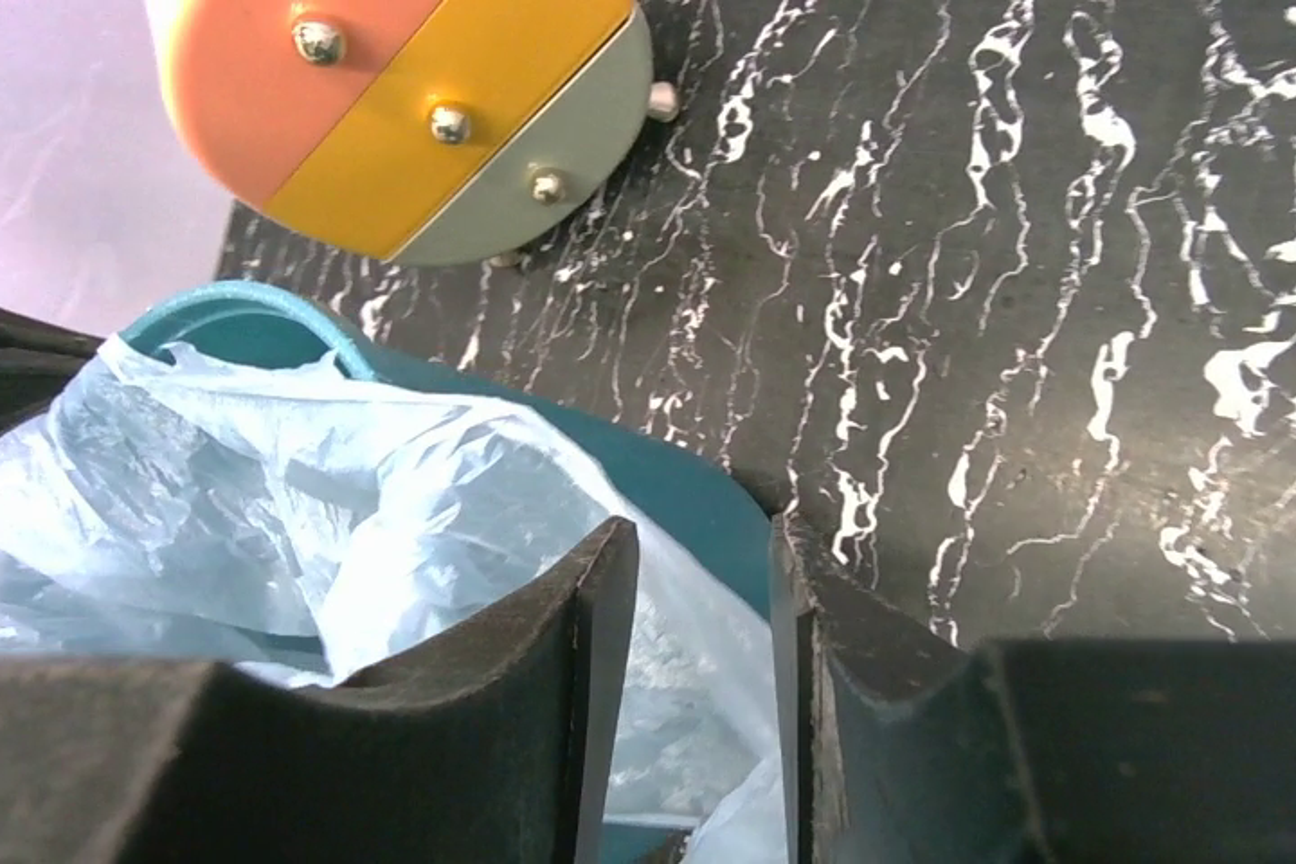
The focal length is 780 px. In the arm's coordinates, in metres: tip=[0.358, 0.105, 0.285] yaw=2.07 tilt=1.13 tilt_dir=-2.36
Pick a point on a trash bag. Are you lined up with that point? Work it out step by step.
Trash bag: at (157, 549)
Spot straight below the gripper: (994, 562)
Offset right in the image ≈ -0.239 m
Offset up in the image ≈ 0.003 m
Image right, in the arm's axes = (cos(yaw), sin(yaw)) = (cos(2.07), sin(2.07)) = (-0.479, 0.878)
Image up, in the arm's axes = (-sin(yaw), cos(yaw)) = (-0.878, -0.479)
Move = offset right × image right + offset up × image up = -0.239 × (-0.479, 0.878) + 0.003 × (-0.878, -0.479) = (0.112, -0.211) m
Target = tip + move = (0.358, 0.105) + (0.112, -0.211) = (0.470, -0.106) m
Length of the move = √(0.112² + (-0.211)²) = 0.239 m
Lined up (within 0.02 m)? 0.239 ≥ 0.02, so no
